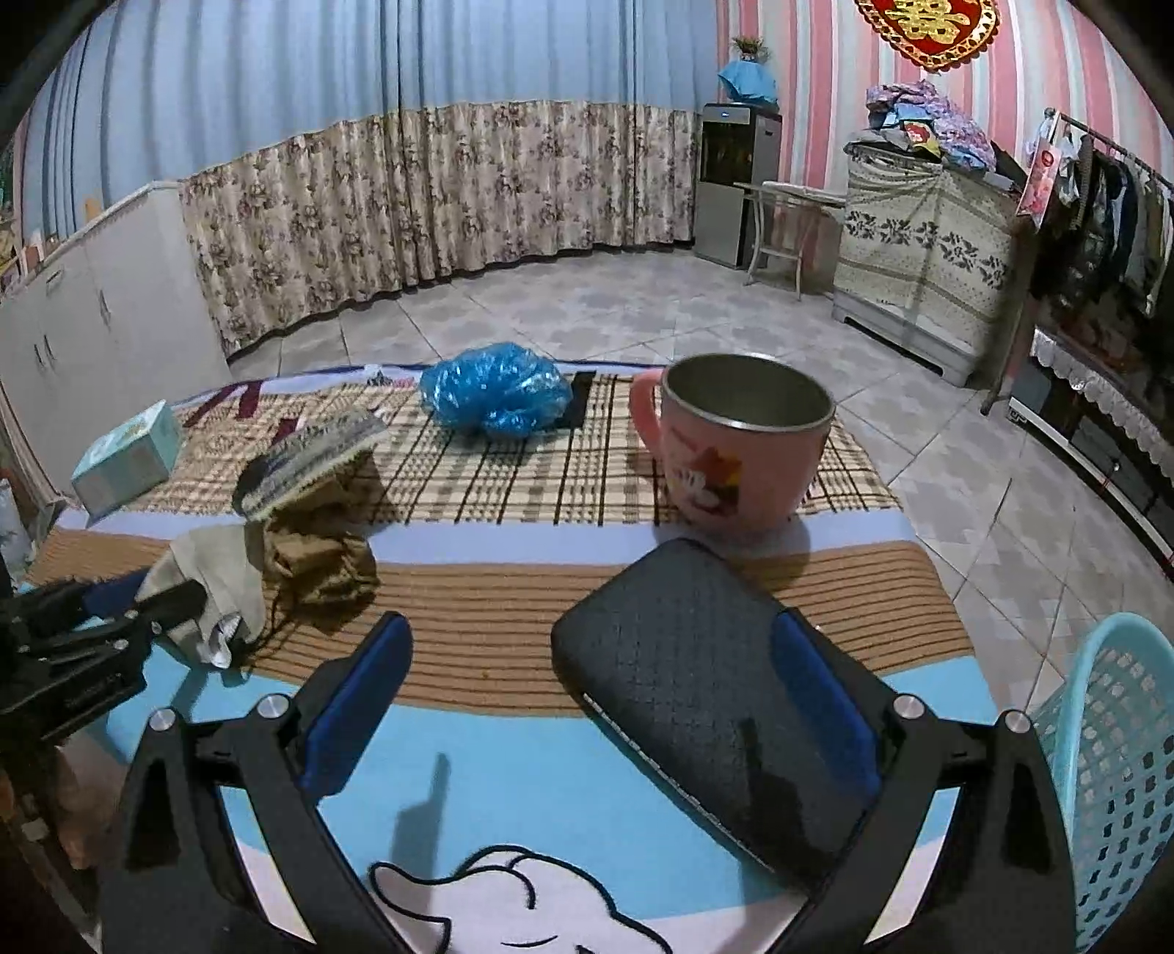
the blue bag at (499, 389) range from camera: 25.6 cm
required jaw opening for the blue bag at (499, 389): 8.4 cm
